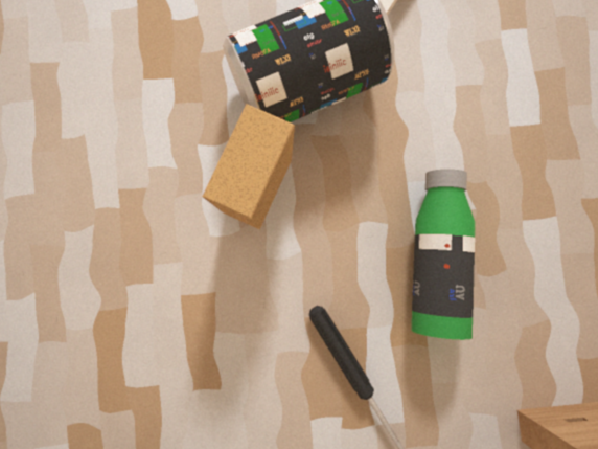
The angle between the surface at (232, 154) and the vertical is 90°.
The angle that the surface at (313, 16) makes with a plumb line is 70°.
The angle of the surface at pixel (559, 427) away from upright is 0°.
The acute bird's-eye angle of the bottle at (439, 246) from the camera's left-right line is 86°.
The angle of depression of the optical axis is 85°.
